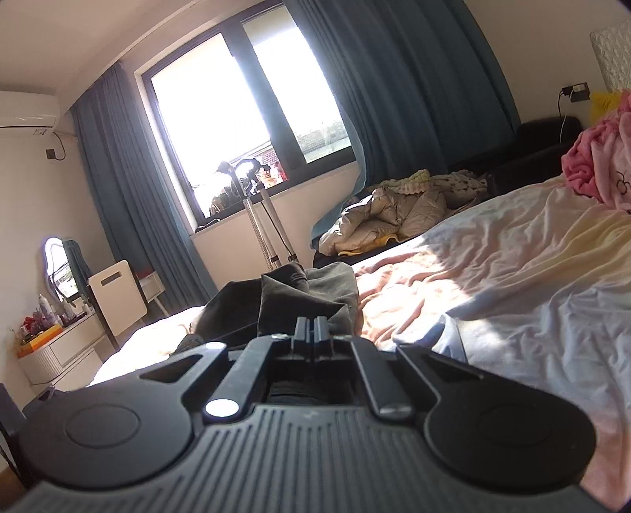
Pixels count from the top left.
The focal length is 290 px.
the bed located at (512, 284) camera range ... 1.1 ft.
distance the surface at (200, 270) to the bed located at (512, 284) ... 6.2 ft.
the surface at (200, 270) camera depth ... 6.3 ft.
